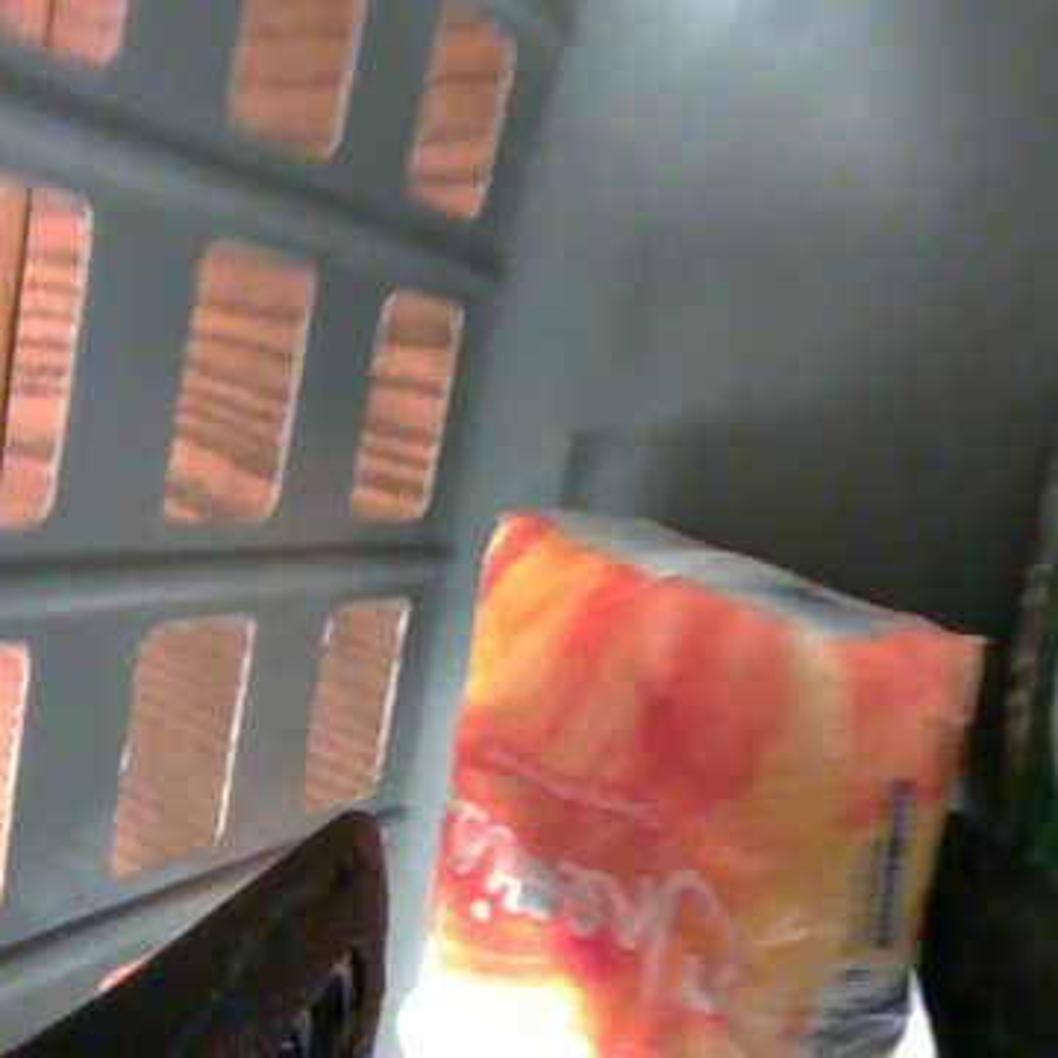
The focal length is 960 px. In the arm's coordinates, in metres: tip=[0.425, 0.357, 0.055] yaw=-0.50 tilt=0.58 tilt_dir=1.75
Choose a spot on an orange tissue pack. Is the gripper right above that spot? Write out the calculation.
Orange tissue pack: pixel (715, 718)
Going straight down, the gripper lands at: (634, 868)
Offset right in the image ≈ 0.012 m
Offset up in the image ≈ 0.018 m
Image right, in the arm's axes = (cos(yaw), sin(yaw)) = (cos(-0.50), sin(-0.50)) = (0.878, -0.479)
Image up, in the arm's axes = (-sin(yaw), cos(yaw)) = (0.479, 0.878)
Move = offset right × image right + offset up × image up = 0.012 × (0.878, -0.479) + 0.018 × (0.479, 0.878) = (0.019, 0.010) m
Target = tip + move = (0.425, 0.357) + (0.019, 0.010) = (0.444, 0.367) m
Length of the move = √(0.019² + 0.010²) = 0.021 m
Lined up (within 0.02 m)? 0.021 ≥ 0.02, so no
